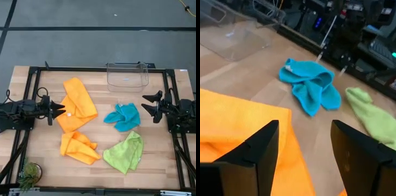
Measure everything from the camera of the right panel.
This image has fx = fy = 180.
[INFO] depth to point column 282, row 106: 35.5 cm
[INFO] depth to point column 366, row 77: 72.3 cm
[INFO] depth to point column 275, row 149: 8.9 cm
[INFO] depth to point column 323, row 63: 68.7 cm
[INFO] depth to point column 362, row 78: 72.6 cm
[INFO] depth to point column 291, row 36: 73.6 cm
